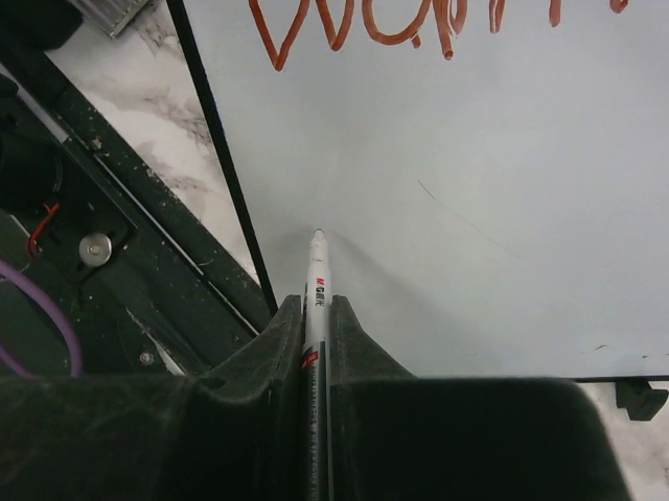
the spot at column 533, row 268 or the spot at column 246, row 263 farther away = the spot at column 246, row 263
the spot at column 198, row 19 camera range = 13.7 cm
sensor-to-spot at column 156, row 209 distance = 34.9 cm
distant one of the spot at column 153, row 475, the spot at column 342, row 321 = the spot at column 342, row 321
distance camera to the spot at column 450, row 191 = 17.3 cm
